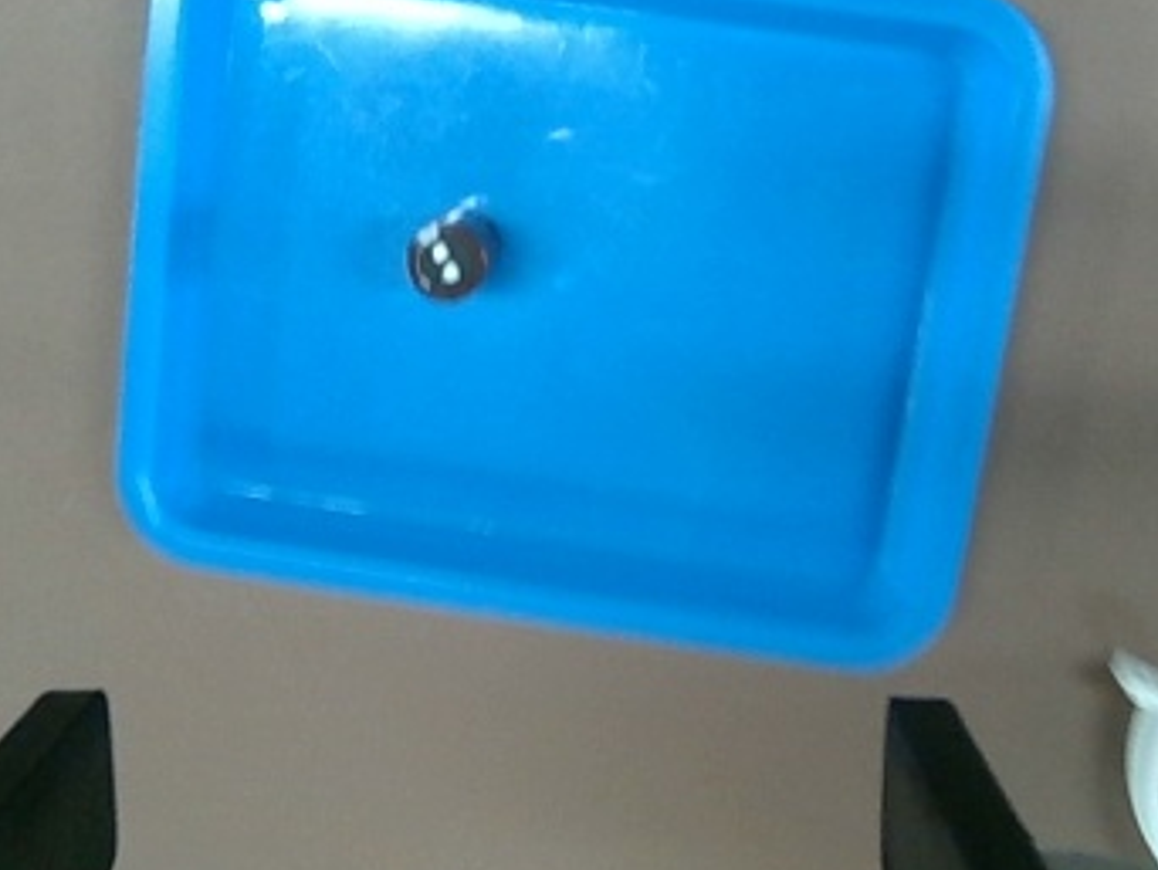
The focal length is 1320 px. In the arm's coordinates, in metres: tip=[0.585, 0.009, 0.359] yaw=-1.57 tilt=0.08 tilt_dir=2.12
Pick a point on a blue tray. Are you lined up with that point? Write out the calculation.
Blue tray: pixel (699, 421)
Where the gripper would land: (616, 311)
Error right in the picture ≈ 0.032 m
Error up in the picture ≈ -0.046 m
Picture right, in the arm's axes = (cos(yaw), sin(yaw)) = (cos(-1.57), sin(-1.57)) = (0.001, -1.000)
Picture up, in the arm's axes = (-sin(yaw), cos(yaw)) = (1.000, 0.001)
Move = error right · picture right + error up · picture up = 0.032 · (0.001, -1.000) + (-0.046) · (1.000, 0.001) = (-0.046, -0.032) m
Goal = tip + move = (0.585, 0.009) + (-0.046, -0.032) = (0.539, -0.023) m
Distance to move = √((-0.046)² + (-0.032)²) = 0.056 m
Lined up (within 0.02 m)? 0.056 ≥ 0.02, so no
